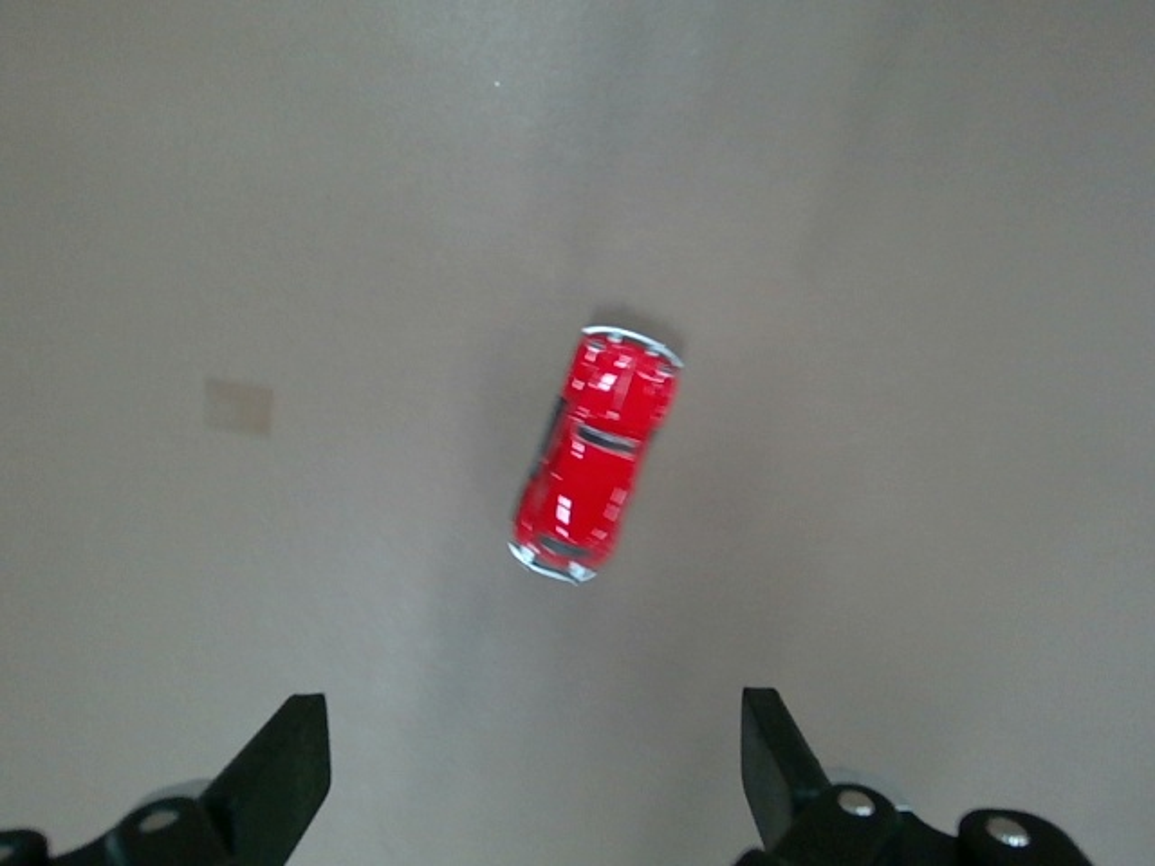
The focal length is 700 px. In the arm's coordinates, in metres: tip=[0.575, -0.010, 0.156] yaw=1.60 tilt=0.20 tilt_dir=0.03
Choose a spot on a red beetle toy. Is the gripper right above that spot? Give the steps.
Red beetle toy: pixel (600, 455)
Where the gripper would land: (558, 498)
Error right in the picture ≈ 0.018 m
Error up in the picture ≈ 0.018 m
Picture right, in the arm's axes = (cos(yaw), sin(yaw)) = (cos(1.60), sin(1.60)) = (-0.029, 1.000)
Picture up, in the arm's axes = (-sin(yaw), cos(yaw)) = (-1.000, -0.029)
Move = error right · picture right + error up · picture up = 0.018 · (-0.029, 1.000) + 0.018 · (-1.000, -0.029) = (-0.019, 0.017) m
Target = tip + move = (0.575, -0.010) + (-0.019, 0.017) = (0.556, 0.007) m
Length of the move = √((-0.019)² + 0.017²) = 0.025 m
Lined up (within 0.02 m)? 0.025 ≥ 0.02, so no
